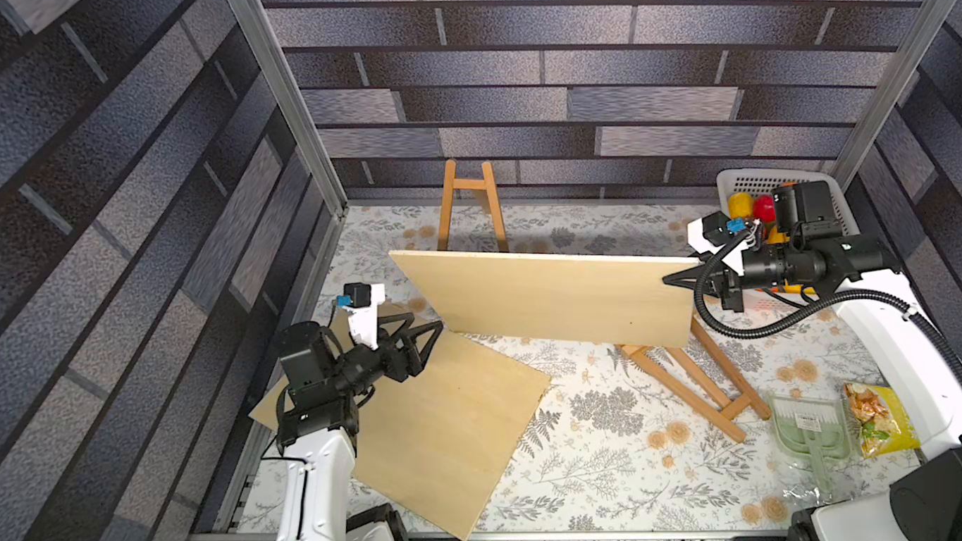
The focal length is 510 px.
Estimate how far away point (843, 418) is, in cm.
88.6
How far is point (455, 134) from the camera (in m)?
1.135
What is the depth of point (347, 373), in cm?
68.2
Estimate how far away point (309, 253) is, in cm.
116.0
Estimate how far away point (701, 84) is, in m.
1.043
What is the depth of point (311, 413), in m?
0.613
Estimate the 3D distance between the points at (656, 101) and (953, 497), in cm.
84.3
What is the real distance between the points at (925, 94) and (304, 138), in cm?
123.3
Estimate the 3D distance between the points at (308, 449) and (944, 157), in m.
1.077
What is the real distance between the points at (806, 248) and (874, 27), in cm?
62.3
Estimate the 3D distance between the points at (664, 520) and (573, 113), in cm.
78.7
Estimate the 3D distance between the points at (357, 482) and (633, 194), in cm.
85.8
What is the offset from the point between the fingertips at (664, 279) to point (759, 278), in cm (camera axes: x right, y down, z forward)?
10.5, -0.5, -7.0
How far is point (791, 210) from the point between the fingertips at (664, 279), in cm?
18.6
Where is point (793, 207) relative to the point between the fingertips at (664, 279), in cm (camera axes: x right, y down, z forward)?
13.9, -9.3, -9.0
